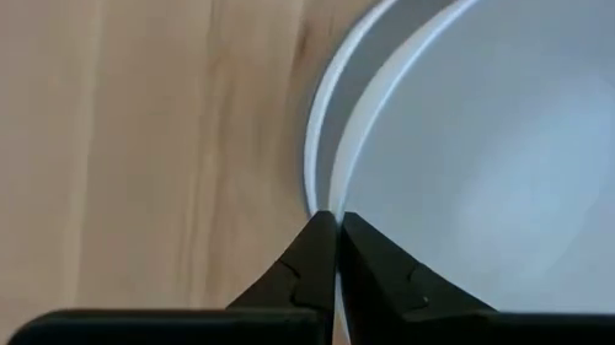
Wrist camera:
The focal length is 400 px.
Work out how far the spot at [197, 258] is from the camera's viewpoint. About 8.3 inches
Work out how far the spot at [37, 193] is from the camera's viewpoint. About 7.2 inches
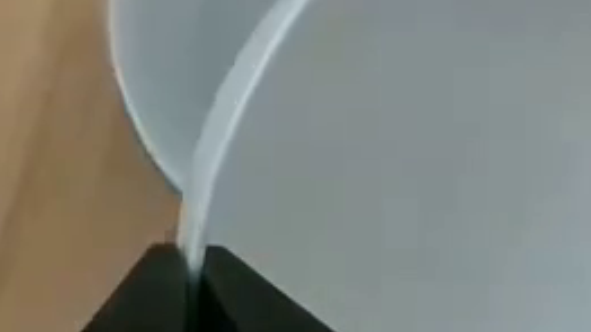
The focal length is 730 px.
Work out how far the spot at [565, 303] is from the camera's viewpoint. About 6.3 inches
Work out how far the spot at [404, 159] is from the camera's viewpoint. About 5.3 inches
